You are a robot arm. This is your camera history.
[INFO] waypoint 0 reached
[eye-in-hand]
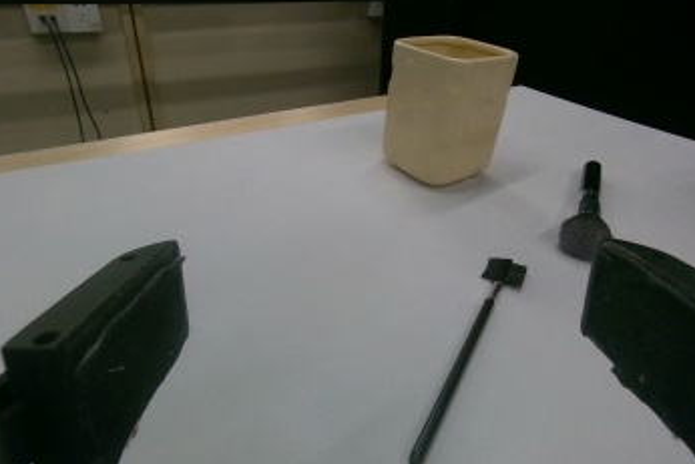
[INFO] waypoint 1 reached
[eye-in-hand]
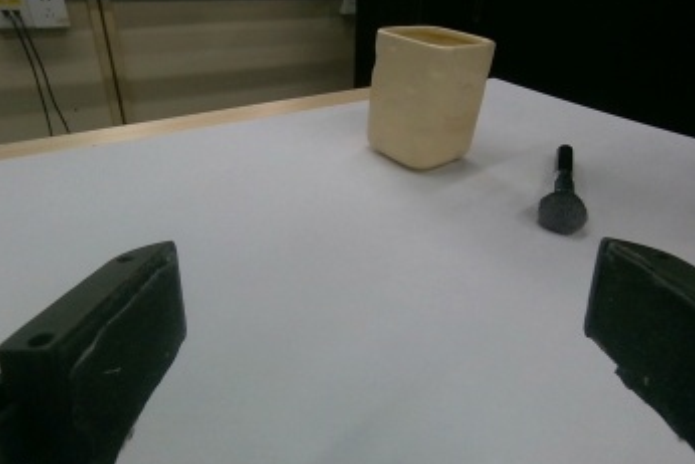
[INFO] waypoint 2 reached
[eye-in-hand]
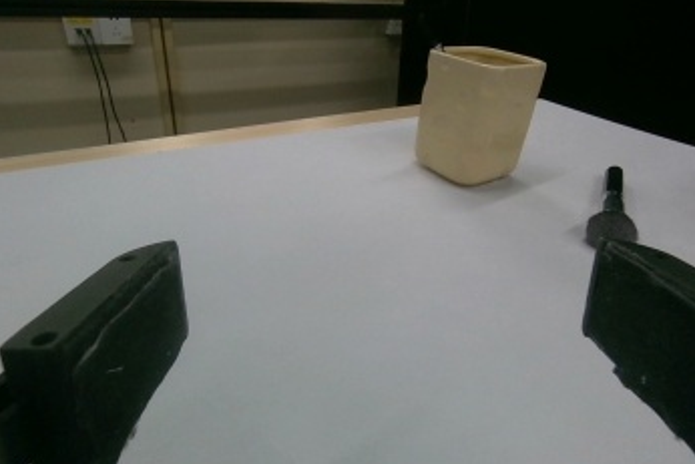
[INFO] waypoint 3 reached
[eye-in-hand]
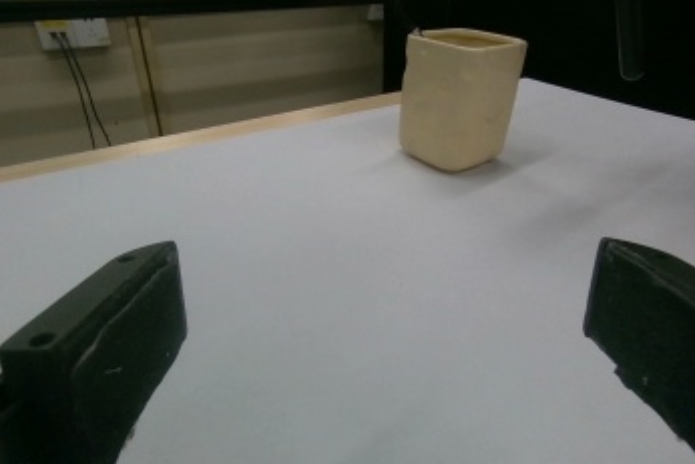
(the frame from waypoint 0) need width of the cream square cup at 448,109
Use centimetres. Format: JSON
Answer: {"answer_cm": 9.6}
